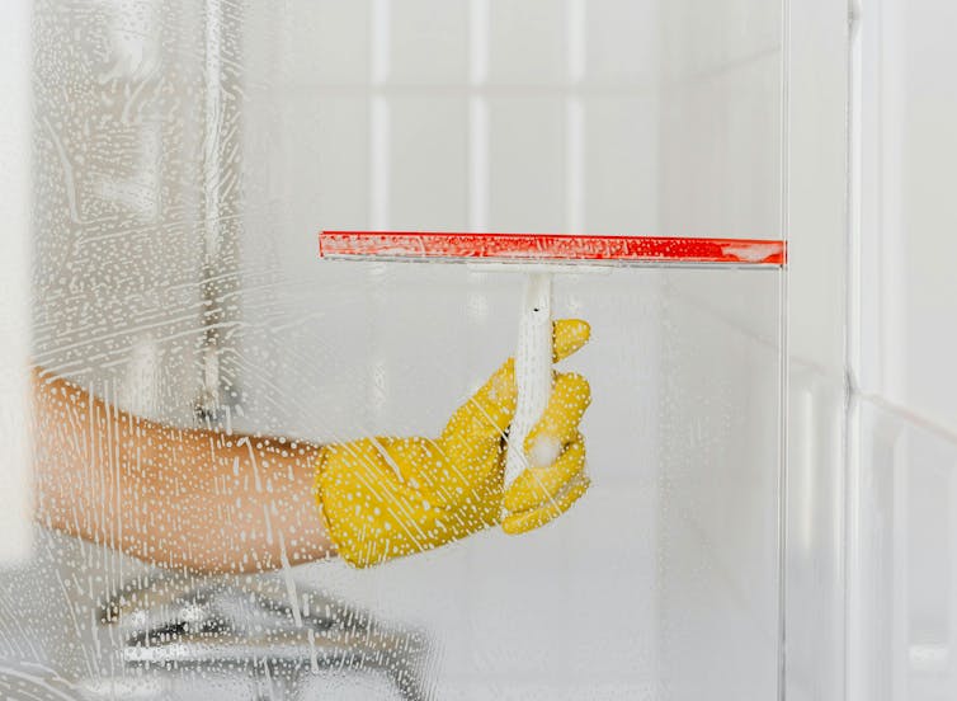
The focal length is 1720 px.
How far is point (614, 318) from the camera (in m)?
0.90
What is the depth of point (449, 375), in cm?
88.8
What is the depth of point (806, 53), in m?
0.89
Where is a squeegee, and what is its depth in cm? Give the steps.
Pixel: (540, 285)
Edges: (319, 254), (783, 262)
Apparent size = sqrt((783 - 319)**2 + (262 - 254)**2) = 464 px
Physical size ~ 24.0 cm
Depth = focal length * physical size / apparent size = 1720 * 24.0 / 464 = 89.0 cm
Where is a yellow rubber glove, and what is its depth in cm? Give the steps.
Pixel: (456, 471)
Edges: (326, 527), (590, 398)
Apparent size = sqrt((590 - 326)**2 + (527 - 398)**2) = 294 px
Physical size ~ 15.1 cm
Depth = focal length * physical size / apparent size = 1720 * 15.1 / 294 = 88.3 cm
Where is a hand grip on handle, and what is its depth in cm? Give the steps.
Pixel: (531, 367)
Edges: (508, 484), (543, 273)
Apparent size = sqrt((543 - 508)**2 + (484 - 273)**2) = 214 px
Physical size ~ 11.0 cm
Depth = focal length * physical size / apparent size = 1720 * 11.0 / 214 = 88.4 cm
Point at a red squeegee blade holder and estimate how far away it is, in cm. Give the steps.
Pixel: (547, 247)
Edges: (319, 243), (783, 250)
Apparent size = sqrt((783 - 319)**2 + (250 - 243)**2) = 464 px
Physical size ~ 23.9 cm
Depth = focal length * physical size / apparent size = 1720 * 23.9 / 464 = 88.6 cm
